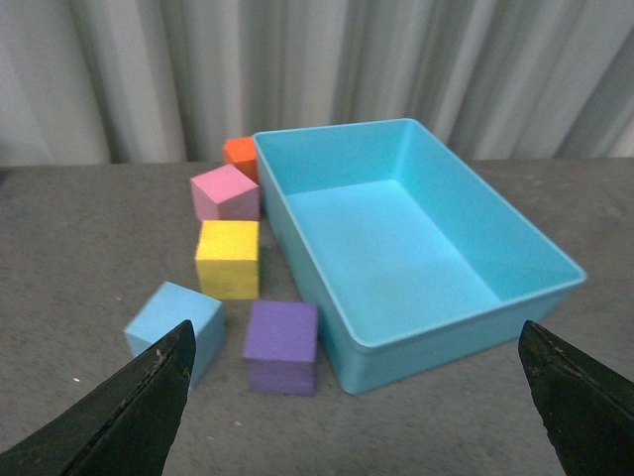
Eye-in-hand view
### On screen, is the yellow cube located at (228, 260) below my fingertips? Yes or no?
No.

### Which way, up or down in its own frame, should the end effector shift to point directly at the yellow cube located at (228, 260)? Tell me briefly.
Move down.

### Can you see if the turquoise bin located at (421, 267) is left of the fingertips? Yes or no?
no

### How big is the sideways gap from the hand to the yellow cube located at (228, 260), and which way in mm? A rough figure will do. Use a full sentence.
The left-right offset of the yellow cube located at (228, 260) with respect to the end effector is 94 mm to the left.

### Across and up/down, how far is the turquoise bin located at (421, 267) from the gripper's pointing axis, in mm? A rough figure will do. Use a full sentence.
It's 119 mm to the right and 200 mm down in the gripper's frame.

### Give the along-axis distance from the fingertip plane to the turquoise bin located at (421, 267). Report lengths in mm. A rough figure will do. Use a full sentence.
The forward offset of the turquoise bin located at (421, 267) from the gripper's fingertips along the gripper's axis is 331 mm.

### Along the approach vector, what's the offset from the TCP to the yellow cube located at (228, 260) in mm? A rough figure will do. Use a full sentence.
The forward distance from the fingertips along the approach axis to the yellow cube located at (228, 260) is 242 mm.

